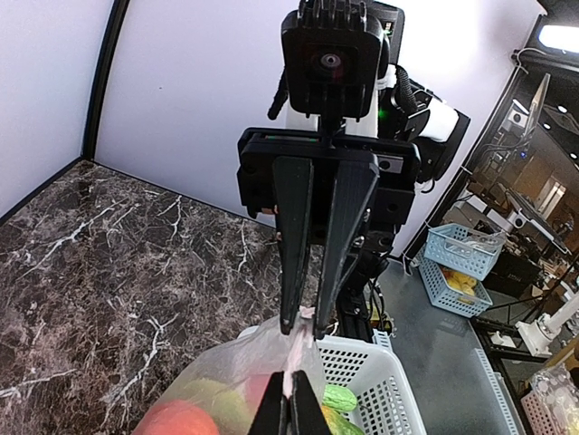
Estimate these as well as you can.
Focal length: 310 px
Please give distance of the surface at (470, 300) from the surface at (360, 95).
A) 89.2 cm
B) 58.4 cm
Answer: A) 89.2 cm
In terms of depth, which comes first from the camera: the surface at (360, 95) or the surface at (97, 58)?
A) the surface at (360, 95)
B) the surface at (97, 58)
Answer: A) the surface at (360, 95)
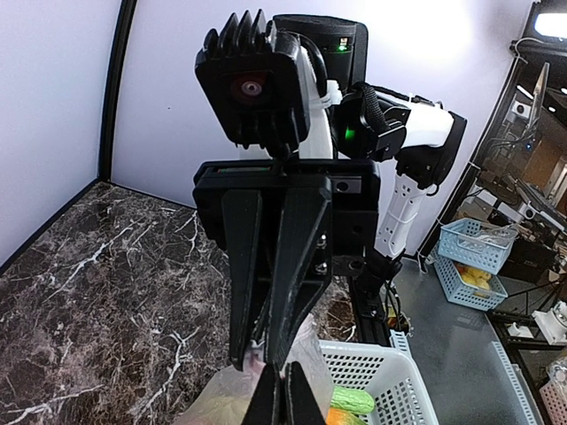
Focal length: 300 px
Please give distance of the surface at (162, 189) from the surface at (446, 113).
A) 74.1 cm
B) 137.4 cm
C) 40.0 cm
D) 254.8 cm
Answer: A) 74.1 cm
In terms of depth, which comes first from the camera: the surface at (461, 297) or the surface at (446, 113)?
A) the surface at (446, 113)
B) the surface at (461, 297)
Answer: A) the surface at (446, 113)
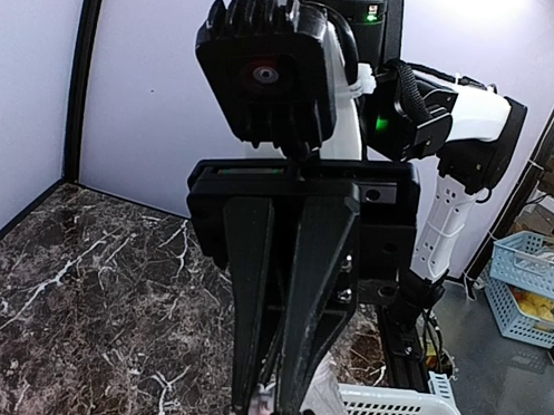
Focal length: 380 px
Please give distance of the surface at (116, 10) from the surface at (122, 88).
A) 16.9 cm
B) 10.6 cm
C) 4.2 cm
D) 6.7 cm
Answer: A) 16.9 cm
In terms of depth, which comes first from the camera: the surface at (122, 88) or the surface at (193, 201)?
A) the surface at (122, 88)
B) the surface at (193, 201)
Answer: B) the surface at (193, 201)
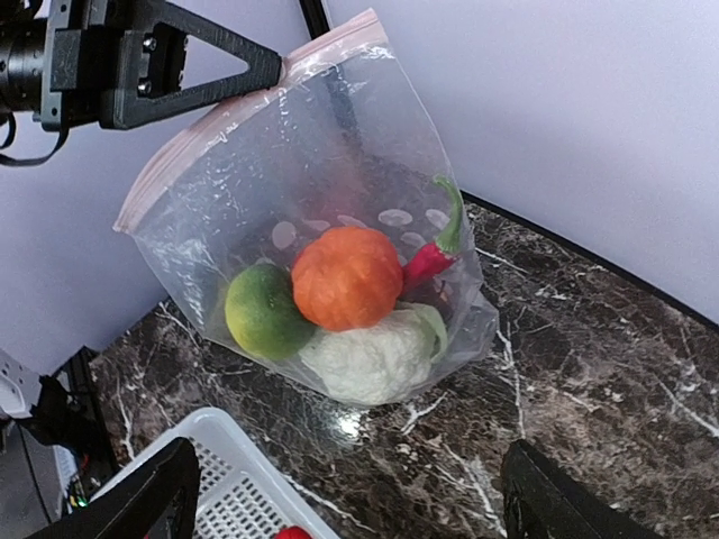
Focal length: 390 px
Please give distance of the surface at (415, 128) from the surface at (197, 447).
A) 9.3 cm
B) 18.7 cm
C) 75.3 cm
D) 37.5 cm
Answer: D) 37.5 cm
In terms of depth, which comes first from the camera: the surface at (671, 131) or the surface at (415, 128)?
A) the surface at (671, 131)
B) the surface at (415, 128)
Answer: B) the surface at (415, 128)
